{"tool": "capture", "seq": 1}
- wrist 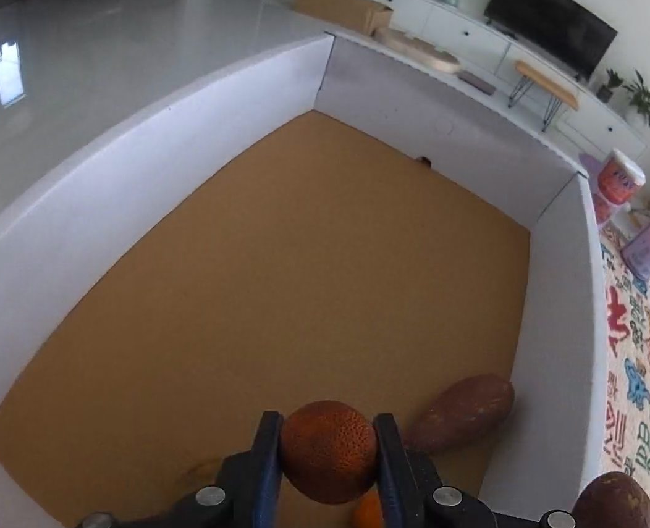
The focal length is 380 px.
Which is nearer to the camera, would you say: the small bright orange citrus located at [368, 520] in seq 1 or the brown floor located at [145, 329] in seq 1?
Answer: The small bright orange citrus
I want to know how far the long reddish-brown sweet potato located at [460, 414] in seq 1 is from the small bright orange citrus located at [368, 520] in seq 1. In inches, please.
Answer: 3.2 inches
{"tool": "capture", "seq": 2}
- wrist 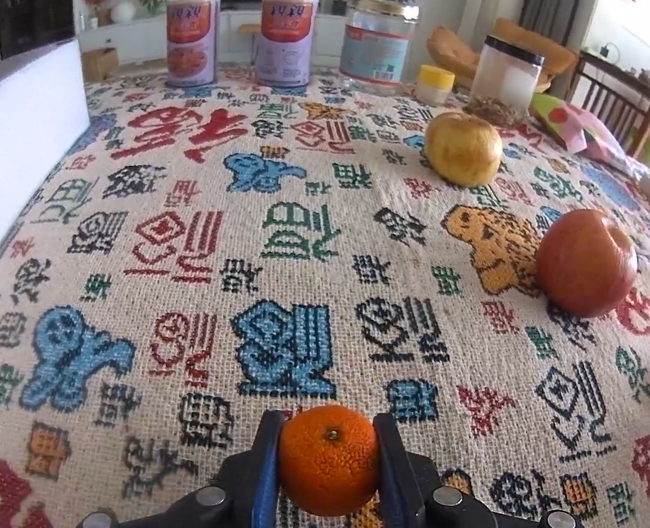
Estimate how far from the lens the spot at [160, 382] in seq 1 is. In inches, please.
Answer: 7.9 inches
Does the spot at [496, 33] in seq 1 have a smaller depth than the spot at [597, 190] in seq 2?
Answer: No
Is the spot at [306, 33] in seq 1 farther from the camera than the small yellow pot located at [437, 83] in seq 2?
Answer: Yes
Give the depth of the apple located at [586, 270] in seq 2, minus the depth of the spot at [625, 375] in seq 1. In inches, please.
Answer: -5.0 inches
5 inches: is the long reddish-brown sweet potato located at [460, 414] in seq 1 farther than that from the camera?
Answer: Yes
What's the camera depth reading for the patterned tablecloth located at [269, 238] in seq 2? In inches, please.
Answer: 8.4 inches
